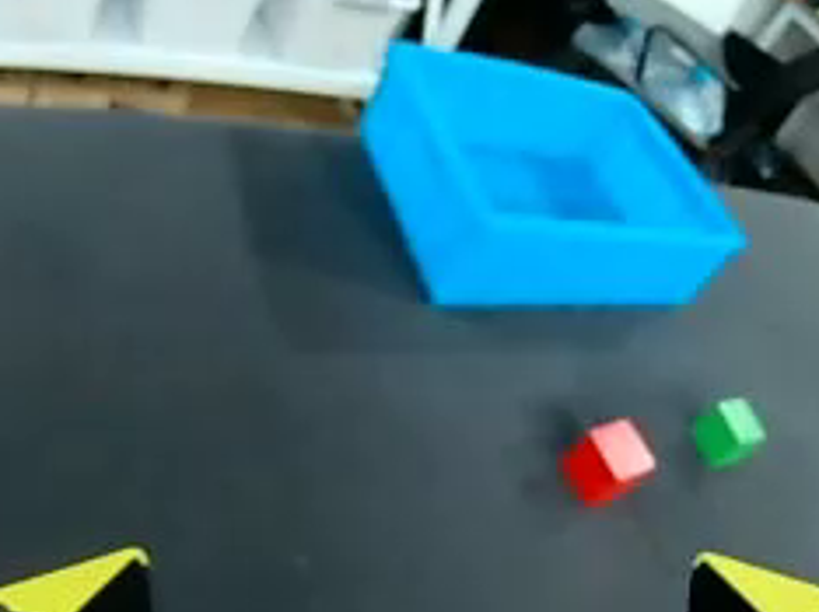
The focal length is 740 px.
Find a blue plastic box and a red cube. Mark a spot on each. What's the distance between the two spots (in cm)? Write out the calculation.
Blue plastic box: pixel (547, 260), depth ≈ 41.4 cm
Red cube: pixel (607, 459), depth ≈ 34.7 cm
Gap in the image plane ≈ 10.2 cm
Depth gap = 41.4 − 34.7 = 6.7 cm
Distance = √(gap in the image plane² + depth gap²) = √(10.2² + 6.7²) = 12.2 cm
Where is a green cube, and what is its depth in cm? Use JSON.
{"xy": [729, 435], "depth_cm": 40.7}
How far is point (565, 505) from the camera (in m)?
0.353
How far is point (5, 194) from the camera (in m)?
0.330
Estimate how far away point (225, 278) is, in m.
0.361
